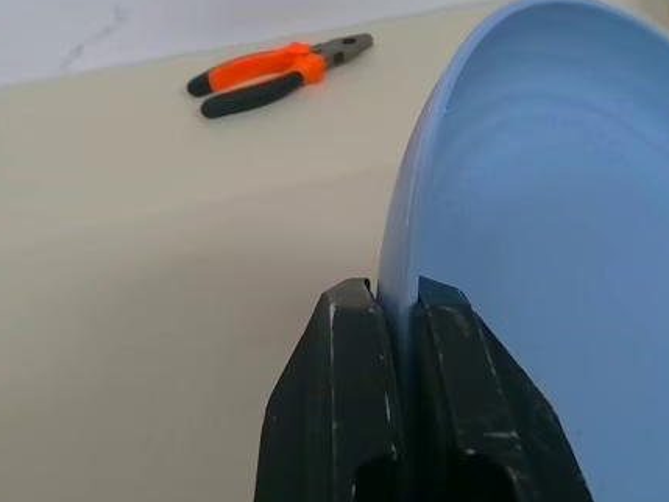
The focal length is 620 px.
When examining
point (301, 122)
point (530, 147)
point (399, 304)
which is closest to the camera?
point (399, 304)

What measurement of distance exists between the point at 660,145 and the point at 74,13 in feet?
1.390

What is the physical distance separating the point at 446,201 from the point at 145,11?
16.39 inches

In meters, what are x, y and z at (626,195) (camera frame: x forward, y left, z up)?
(0.183, -0.086, 0.016)

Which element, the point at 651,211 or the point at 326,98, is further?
the point at 326,98

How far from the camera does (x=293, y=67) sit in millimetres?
458

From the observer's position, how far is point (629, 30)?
175mm

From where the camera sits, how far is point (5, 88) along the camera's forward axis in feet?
1.561

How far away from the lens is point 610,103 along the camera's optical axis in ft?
0.597

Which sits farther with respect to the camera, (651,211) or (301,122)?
(301,122)

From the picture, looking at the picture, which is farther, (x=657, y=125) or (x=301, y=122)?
(x=301, y=122)

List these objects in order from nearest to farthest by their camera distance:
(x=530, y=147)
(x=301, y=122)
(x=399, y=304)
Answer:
(x=399, y=304) → (x=530, y=147) → (x=301, y=122)

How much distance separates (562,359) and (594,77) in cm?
8.6

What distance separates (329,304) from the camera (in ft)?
0.268

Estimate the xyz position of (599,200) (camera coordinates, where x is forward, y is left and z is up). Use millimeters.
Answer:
(175, -75, 14)

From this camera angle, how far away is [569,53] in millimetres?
168

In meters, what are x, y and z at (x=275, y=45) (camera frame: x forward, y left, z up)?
(0.505, 0.049, 0.169)

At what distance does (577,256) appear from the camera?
162mm

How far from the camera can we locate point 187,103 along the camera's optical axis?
0.454m

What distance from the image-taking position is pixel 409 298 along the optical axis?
85 millimetres

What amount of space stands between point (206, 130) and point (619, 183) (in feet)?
1.017

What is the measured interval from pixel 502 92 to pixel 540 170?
0.023 meters

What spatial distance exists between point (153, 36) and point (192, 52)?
0.033 m
